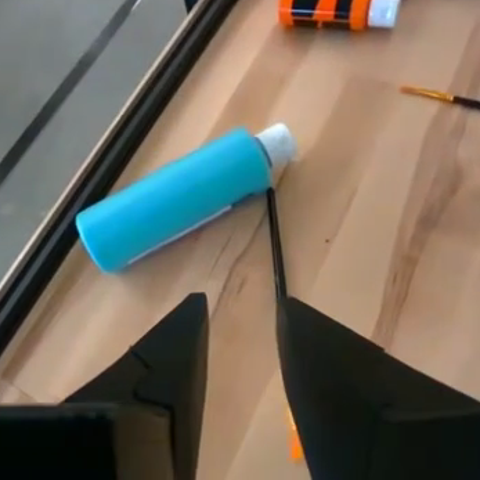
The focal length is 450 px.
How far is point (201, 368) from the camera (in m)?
0.09
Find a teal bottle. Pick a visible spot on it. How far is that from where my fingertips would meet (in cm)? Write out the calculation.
Where the fingertips would meet: pixel (243, 313), depth: about 11.0 cm
Teal bottle: pixel (176, 201), depth: about 30.3 cm
Ahead = object depth - fingertip depth = 30.3 - 11.0 = 19.3 cm
Right of the fingertips: about -2.7 cm
Down from the fingertips: about -4.2 cm
Distance = sqrt(ahead^2 + right^2 + down^2) = sqrt(19.3^2 + (-2.7)^2 + (-4.2)^2) = 19.9 cm
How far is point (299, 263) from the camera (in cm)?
30.6
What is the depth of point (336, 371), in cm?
7.0
